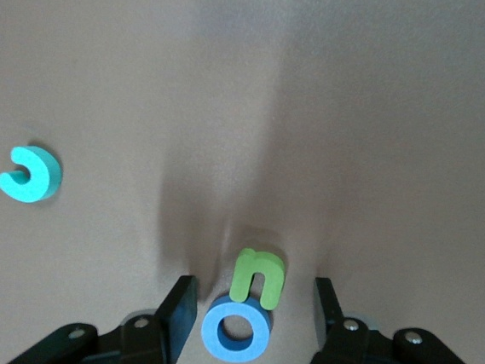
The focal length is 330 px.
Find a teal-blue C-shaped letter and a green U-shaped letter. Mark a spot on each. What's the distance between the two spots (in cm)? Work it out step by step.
Teal-blue C-shaped letter: at (33, 172), depth: about 14.7 cm
Green U-shaped letter: at (274, 287), depth: about 15.1 cm
Difference in the image plane: about 12.0 cm
Depth difference = 15.1 - 14.7 = 0.4 cm
Straight-line distance = sqrt(difference in the image plane^2 + depth difference^2) = sqrt(12.0^2 + 0.4^2) = 12.0 cm
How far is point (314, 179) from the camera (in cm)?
14.9
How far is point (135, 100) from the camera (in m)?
0.147
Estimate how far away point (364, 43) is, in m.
0.138
